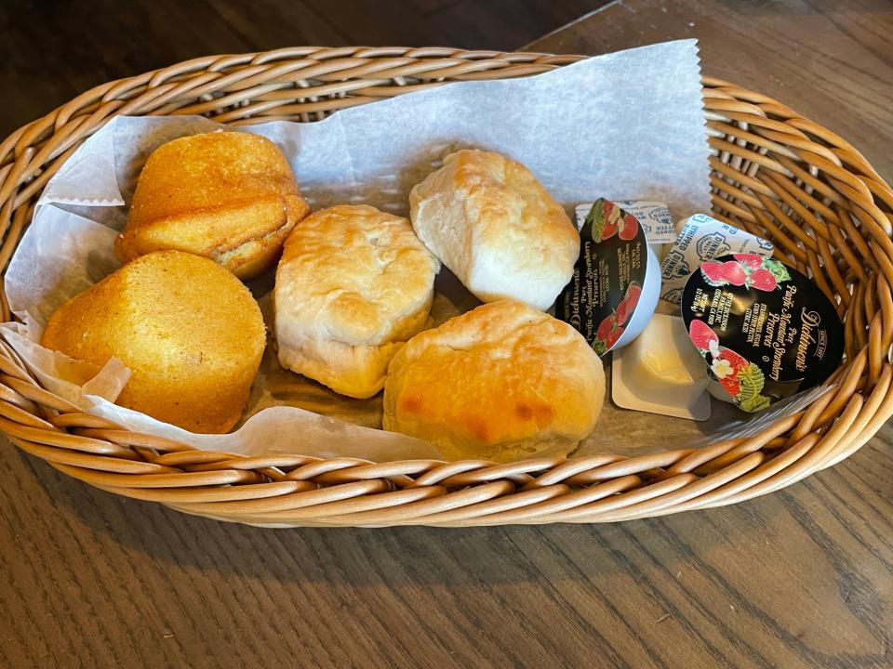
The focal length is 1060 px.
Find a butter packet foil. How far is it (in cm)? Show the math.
Pixel: (703, 249)
Opposite edges: (660, 272), (743, 230)
Size in the image = √((743 - 660)² + (272 - 230)²) = 93 px
Real size ≈ 3.1 cm
Distance = focal length · real size / size in the image = 1060 · 3.1 / 93 = 35.3 cm
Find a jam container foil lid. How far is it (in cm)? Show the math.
Pixel: (760, 328)
Opposite edges: (693, 274), (825, 378)
Size in the image = √((825 - 693)² + (378 - 274)²) = 168 px
Real size ≈ 5.2 cm
Distance = focal length · real size / size in the image = 1060 · 5.2 / 168 = 32.8 cm
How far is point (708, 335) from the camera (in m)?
0.324
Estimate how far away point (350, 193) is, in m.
0.389
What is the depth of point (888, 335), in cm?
29.8
